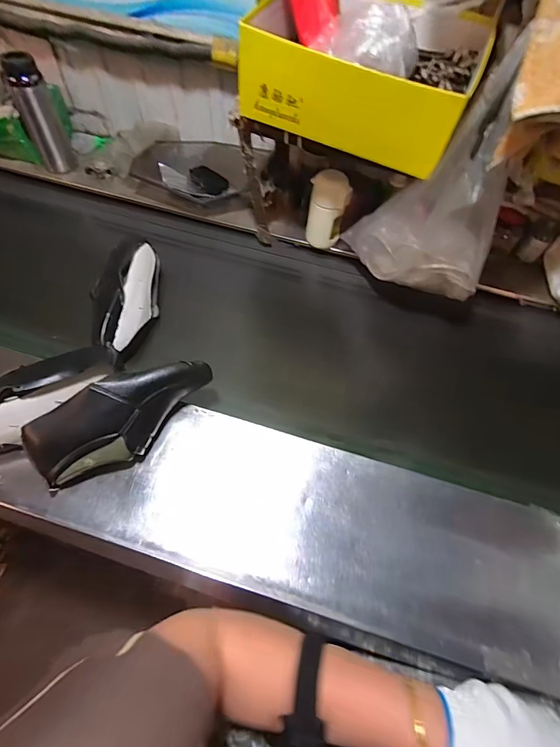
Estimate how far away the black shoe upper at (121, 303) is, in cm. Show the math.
Opposite edges: (126, 240), (124, 364)
Physical size ≈ 23.6 cm
Size in pixels = √((126 - 124)² + (364 - 240)²) = 124 px
Focal length ≈ 370 px
Distance from the camera = focal length × physical size / size in pixels = 370 × 23.6 / 124 = 70.4 cm
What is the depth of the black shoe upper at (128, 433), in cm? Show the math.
Opposite edges: (22, 447), (212, 376)
Physical size ≈ 29.4 cm
Size in pixels = √((212 - 22)² + (447 - 376)²) = 203 px
Distance from the camera = focal length × physical size / size in pixels = 370 × 29.4 / 203 = 53.6 cm
